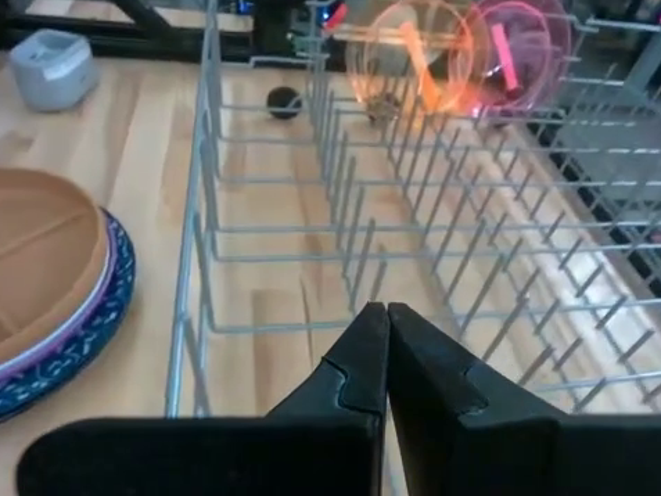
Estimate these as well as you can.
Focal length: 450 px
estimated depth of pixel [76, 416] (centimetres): 31.0
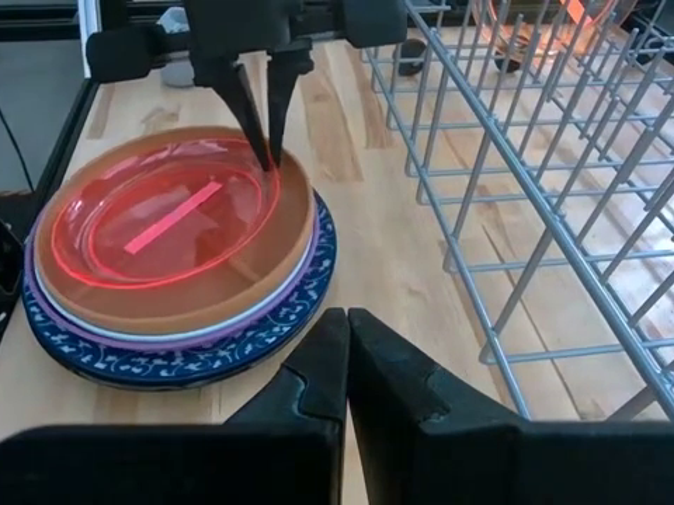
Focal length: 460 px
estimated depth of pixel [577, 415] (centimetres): 28.5
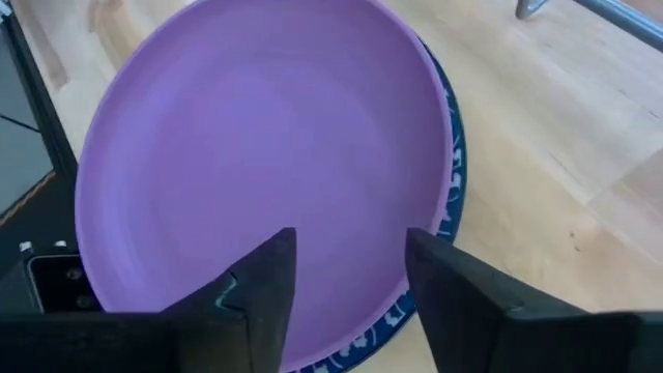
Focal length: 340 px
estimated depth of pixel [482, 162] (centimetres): 17.0
